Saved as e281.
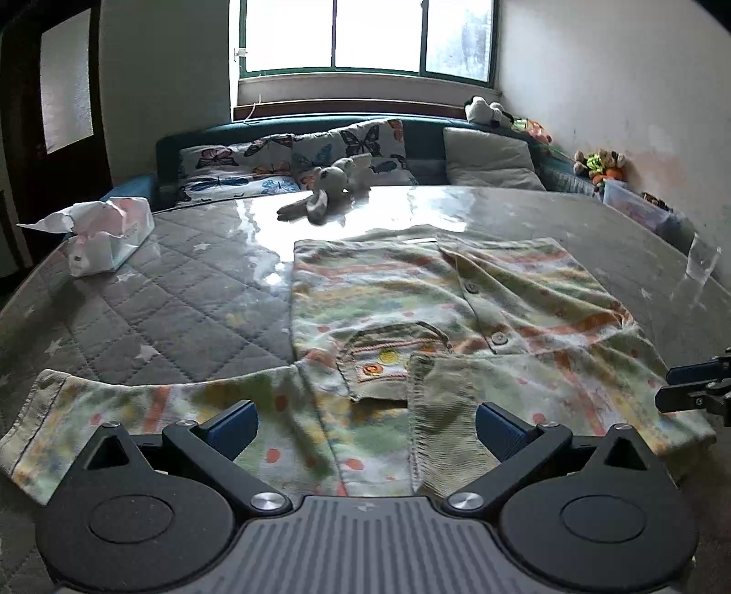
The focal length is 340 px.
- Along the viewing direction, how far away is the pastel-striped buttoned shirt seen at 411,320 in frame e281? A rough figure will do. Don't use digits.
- Twenty-six centimetres.
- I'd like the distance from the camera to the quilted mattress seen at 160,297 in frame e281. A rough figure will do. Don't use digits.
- Twenty-eight centimetres.
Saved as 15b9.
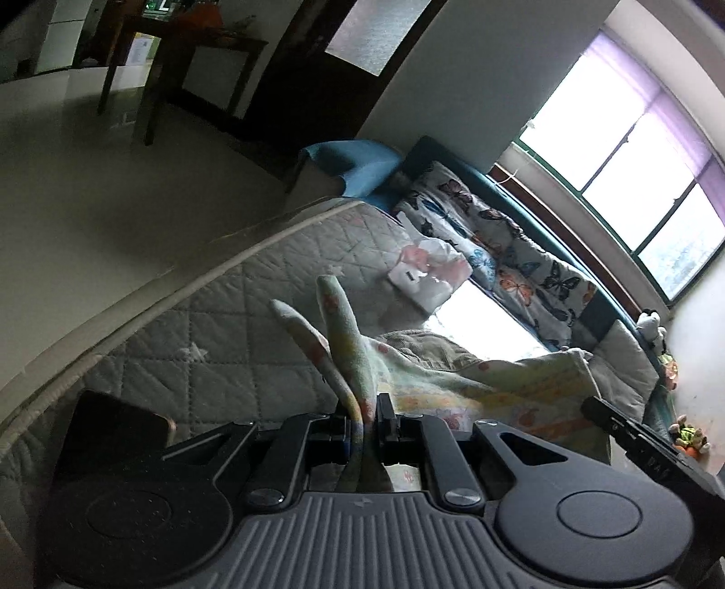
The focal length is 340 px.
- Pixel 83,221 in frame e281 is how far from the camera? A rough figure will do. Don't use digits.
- Twenty-eight centimetres.
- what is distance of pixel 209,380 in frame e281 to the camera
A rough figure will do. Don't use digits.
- Twenty-one centimetres.
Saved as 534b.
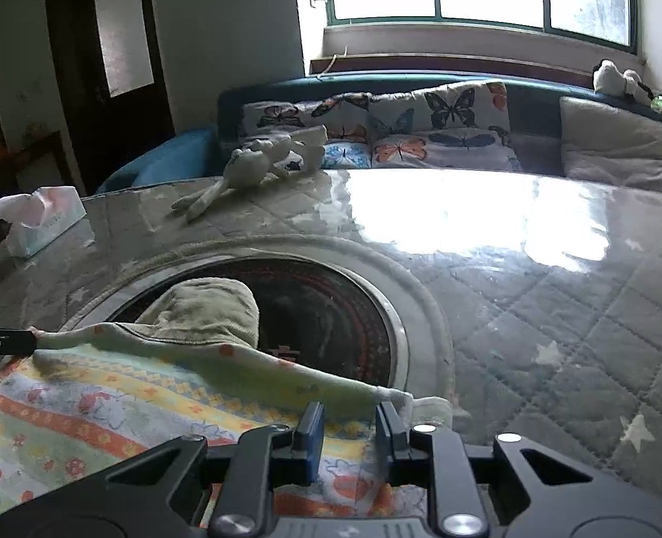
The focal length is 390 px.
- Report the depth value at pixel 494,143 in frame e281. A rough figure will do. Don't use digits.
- One hundred sixty-eight centimetres.
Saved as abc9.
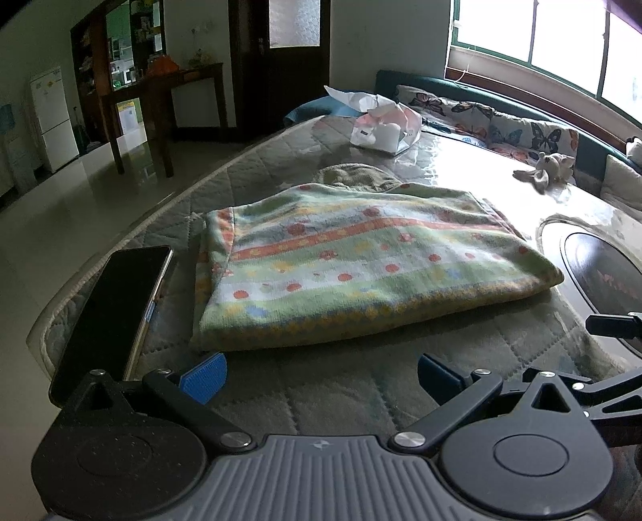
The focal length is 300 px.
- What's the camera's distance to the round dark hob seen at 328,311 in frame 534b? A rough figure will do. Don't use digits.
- Twenty-six centimetres.
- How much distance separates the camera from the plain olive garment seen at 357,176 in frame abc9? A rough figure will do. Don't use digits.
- Thirty-two centimetres.
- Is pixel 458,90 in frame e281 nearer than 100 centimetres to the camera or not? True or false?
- False.
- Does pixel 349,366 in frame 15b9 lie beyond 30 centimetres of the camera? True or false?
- False.
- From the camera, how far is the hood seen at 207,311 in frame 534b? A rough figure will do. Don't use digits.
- Twenty-three centimetres.
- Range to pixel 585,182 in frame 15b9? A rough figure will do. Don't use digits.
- Two hundred four centimetres.
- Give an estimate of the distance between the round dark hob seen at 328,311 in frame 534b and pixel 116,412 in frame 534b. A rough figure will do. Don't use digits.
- Fifteen centimetres.
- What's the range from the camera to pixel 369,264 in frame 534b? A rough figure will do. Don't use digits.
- Thirty centimetres.
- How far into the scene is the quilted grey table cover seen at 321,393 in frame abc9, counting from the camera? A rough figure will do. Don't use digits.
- Seventeen centimetres.
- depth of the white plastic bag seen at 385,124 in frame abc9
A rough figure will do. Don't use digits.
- Forty-one centimetres.
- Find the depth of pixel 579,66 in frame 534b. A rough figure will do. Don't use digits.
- One hundred seventy-nine centimetres.
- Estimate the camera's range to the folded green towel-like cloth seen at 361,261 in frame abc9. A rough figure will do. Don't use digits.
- Twenty-one centimetres.
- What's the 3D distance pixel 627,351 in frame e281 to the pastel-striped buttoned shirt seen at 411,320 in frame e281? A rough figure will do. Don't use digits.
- Nineteen centimetres.
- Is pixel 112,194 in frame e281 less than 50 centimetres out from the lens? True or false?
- False.
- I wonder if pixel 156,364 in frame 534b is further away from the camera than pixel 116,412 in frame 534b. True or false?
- True.
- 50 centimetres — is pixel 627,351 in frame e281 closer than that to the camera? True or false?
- True.
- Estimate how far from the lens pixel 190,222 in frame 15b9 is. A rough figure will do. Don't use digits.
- One hundred thirty-four centimetres.
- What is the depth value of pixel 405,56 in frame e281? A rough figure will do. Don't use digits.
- Two hundred four centimetres.
